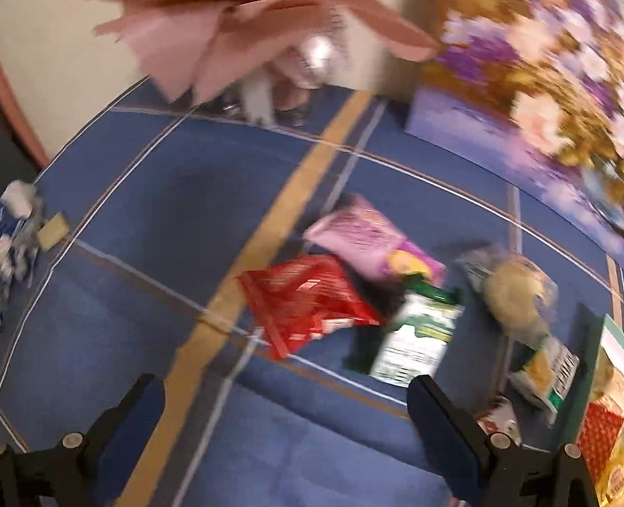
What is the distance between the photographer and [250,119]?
0.977 feet

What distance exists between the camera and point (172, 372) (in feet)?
0.621

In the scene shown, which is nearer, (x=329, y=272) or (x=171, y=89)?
(x=329, y=272)

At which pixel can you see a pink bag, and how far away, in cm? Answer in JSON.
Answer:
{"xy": [364, 235], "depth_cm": 21.6}

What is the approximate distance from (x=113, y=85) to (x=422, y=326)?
2.380 ft

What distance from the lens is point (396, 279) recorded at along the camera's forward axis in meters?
0.203

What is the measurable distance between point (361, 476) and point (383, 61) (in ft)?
1.535

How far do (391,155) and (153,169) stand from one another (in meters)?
0.271

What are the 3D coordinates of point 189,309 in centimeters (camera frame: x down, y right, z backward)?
(4.2, -9.6, -21.7)

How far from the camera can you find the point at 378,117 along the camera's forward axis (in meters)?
0.364

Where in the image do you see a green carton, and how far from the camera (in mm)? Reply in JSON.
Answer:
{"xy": [420, 344], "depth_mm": 175}

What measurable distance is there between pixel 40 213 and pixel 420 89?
0.487m

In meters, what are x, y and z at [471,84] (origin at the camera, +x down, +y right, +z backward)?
(-0.196, 0.182, -0.265)

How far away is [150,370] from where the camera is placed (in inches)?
7.41

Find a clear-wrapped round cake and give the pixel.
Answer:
[511,289]

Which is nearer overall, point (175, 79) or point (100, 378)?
point (100, 378)

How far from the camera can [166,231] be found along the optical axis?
255 mm

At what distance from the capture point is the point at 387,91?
390mm

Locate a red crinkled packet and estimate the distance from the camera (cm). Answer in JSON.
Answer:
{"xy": [309, 300], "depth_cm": 17.9}

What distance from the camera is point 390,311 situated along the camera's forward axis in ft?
0.626

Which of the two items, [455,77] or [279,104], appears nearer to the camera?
[455,77]
